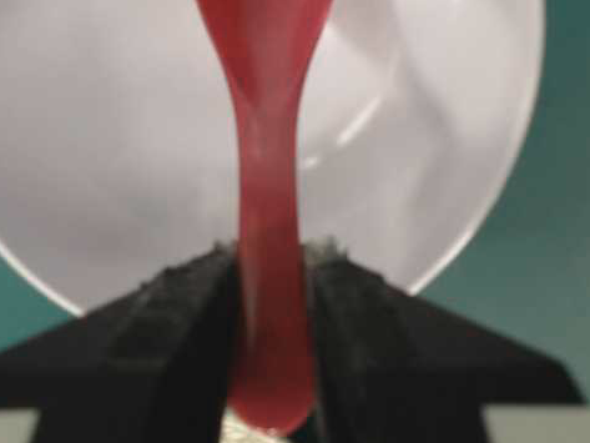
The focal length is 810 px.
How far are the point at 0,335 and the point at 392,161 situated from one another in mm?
178

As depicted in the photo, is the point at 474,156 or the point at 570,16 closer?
the point at 474,156

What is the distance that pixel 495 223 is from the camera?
0.260 metres

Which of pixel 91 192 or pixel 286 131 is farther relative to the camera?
pixel 91 192

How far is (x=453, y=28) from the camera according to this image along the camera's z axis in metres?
0.211

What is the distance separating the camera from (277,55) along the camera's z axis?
6.67 inches

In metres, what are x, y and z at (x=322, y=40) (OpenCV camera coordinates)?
(0.008, -0.056, 0.250)

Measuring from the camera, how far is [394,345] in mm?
96

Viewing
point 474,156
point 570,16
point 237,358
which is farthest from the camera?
point 570,16

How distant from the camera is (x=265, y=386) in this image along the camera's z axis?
0.510 ft

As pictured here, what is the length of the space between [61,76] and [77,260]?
0.196 ft

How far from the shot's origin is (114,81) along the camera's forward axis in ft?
0.861

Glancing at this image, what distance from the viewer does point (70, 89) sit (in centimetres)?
25.5

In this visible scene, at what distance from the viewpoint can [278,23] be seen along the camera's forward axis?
0.558ft

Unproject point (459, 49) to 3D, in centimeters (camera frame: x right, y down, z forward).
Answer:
(4.2, -4.4, 20.8)

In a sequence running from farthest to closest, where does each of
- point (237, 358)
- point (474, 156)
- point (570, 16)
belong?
point (570, 16)
point (474, 156)
point (237, 358)

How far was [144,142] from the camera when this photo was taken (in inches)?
10.50

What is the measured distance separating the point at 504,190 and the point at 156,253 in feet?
0.365

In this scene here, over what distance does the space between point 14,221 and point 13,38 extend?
0.055 metres

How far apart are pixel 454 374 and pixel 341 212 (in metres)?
0.160

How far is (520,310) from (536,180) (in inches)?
1.70

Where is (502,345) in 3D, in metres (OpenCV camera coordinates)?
(0.024, 0.014, 0.093)

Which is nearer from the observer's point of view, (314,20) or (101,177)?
(314,20)
